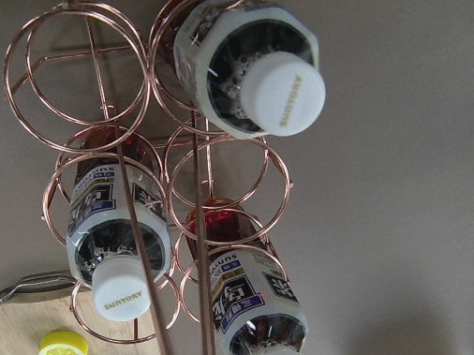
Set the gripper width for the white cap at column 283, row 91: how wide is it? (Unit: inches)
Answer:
Approx. 1.4in
